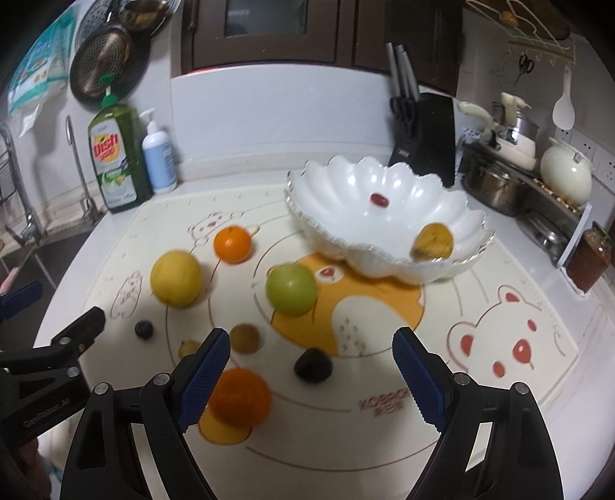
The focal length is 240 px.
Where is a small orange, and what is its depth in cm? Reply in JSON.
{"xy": [233, 244], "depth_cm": 25.3}
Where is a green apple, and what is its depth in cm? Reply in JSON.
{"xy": [291, 289], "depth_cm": 20.2}
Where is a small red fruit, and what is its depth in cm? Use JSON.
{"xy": [379, 199], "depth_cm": 36.8}
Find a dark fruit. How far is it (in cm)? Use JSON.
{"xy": [312, 364], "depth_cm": 16.4}
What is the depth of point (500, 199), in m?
0.43
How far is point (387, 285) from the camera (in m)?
0.26
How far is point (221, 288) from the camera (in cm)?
24.3
